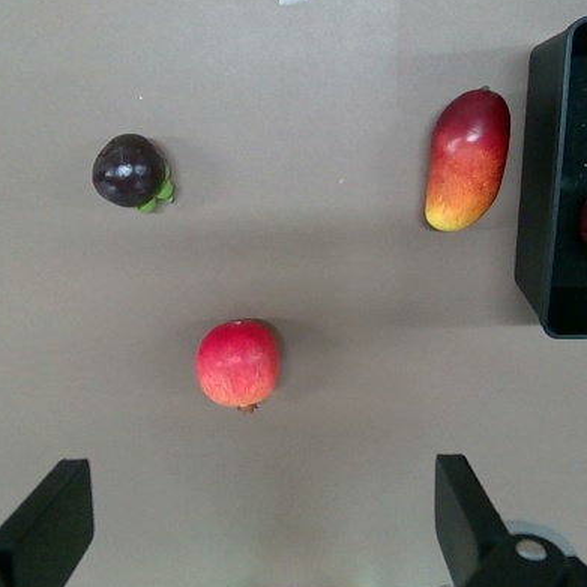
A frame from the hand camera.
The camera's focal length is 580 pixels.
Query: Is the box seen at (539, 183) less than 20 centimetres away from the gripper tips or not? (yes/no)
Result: no
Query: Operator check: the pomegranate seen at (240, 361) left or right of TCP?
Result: left
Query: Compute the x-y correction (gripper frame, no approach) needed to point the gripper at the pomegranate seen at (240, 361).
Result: left: 4.5 centimetres and down: 6.5 centimetres
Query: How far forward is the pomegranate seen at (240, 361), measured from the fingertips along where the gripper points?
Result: about 33.9 centimetres
